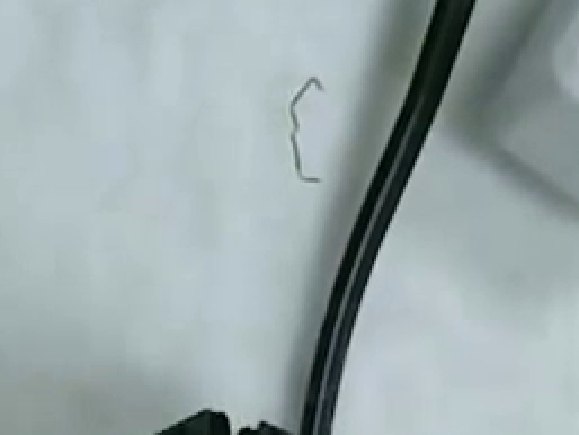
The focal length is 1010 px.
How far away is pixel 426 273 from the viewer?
139 mm

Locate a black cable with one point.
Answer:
(388, 165)

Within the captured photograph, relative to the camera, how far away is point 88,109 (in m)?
0.135

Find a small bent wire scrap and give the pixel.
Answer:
(296,131)

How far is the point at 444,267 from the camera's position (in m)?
0.140

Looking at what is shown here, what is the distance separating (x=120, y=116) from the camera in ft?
0.443

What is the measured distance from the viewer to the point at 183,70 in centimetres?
13.7

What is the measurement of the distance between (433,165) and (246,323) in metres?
0.034

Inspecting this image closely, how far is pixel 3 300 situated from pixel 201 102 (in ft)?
0.120

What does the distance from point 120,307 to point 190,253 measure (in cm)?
1.2

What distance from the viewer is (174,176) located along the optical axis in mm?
135

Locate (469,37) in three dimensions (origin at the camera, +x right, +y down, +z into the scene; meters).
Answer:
(0.025, -0.025, 0.144)

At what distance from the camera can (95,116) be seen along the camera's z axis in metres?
0.135

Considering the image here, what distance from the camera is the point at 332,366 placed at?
13.2 cm

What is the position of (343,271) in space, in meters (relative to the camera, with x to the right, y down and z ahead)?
(0.007, 0.007, 0.134)

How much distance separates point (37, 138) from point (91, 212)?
0.012 m
